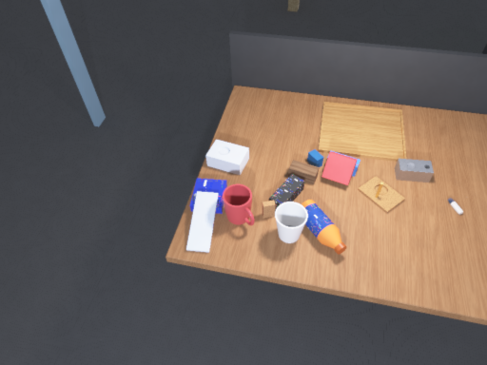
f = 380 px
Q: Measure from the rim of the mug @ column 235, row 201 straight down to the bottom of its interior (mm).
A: 88
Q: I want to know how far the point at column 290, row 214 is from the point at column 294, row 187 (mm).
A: 99
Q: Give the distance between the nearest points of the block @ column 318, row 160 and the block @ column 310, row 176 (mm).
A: 24
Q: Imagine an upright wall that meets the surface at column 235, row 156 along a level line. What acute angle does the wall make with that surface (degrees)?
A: 89
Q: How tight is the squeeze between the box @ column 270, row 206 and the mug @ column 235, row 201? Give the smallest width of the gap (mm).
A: 28
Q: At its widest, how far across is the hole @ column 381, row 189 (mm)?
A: 39
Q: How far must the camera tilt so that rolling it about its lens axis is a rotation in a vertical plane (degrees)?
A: 50
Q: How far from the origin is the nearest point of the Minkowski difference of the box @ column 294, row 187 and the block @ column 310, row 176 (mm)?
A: 15
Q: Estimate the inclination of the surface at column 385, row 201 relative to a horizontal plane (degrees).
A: 0
